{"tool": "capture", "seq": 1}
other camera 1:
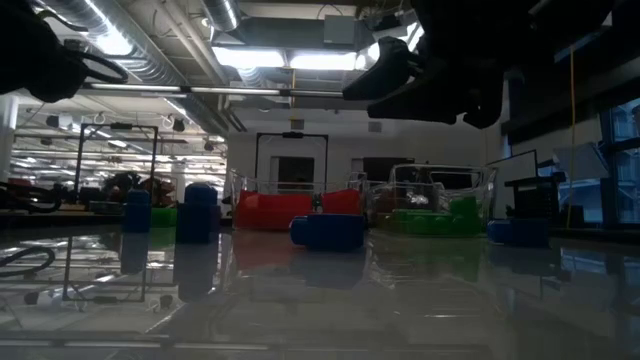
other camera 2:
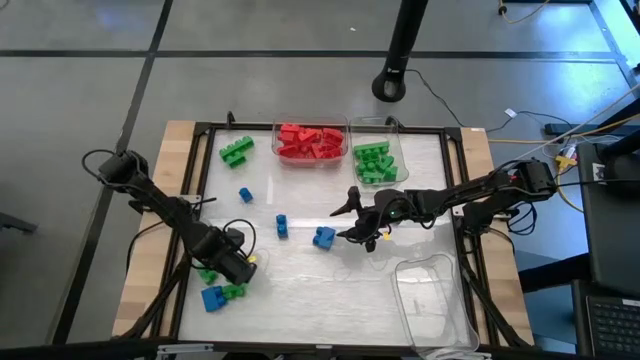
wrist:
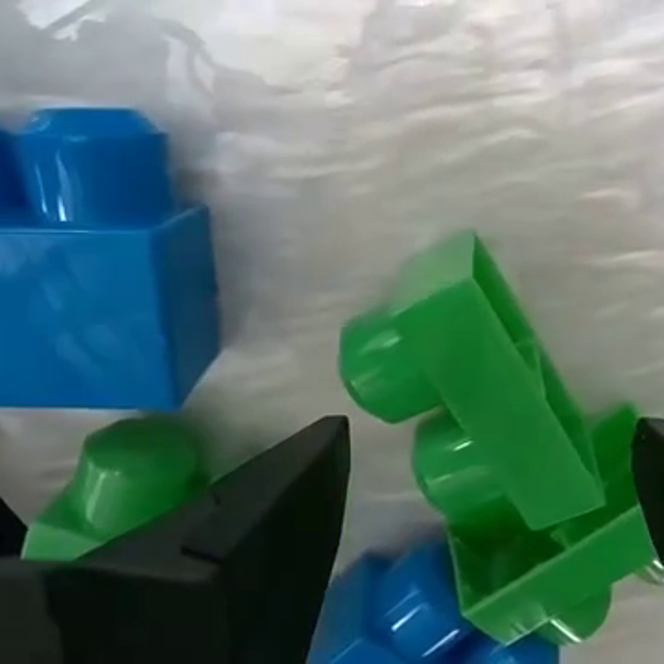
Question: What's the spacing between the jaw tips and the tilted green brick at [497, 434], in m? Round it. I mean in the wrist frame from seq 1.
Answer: 0.01 metres

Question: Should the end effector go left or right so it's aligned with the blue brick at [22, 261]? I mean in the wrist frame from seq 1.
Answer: left

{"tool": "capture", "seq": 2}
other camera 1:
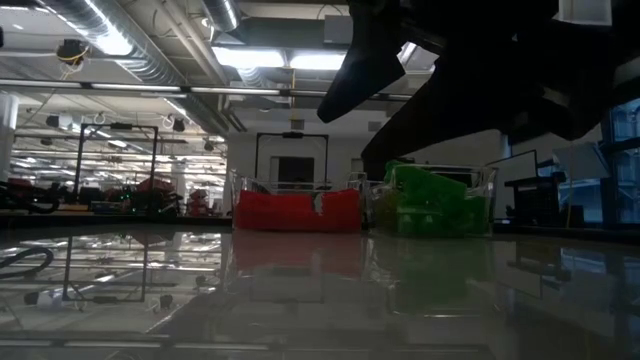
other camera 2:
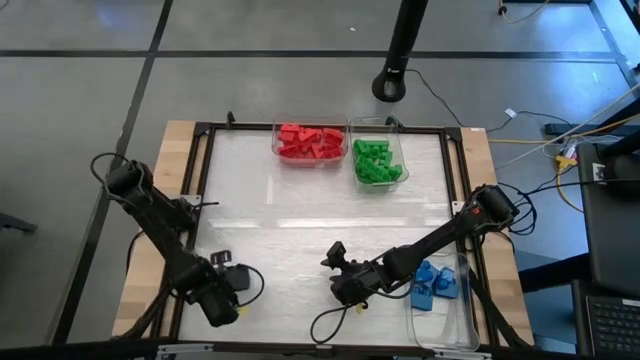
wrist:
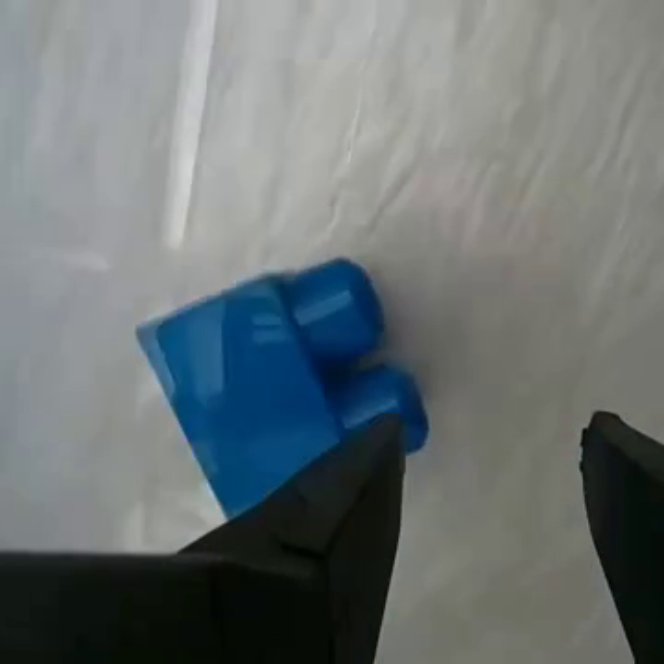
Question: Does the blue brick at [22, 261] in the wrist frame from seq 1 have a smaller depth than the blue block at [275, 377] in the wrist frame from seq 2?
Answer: yes

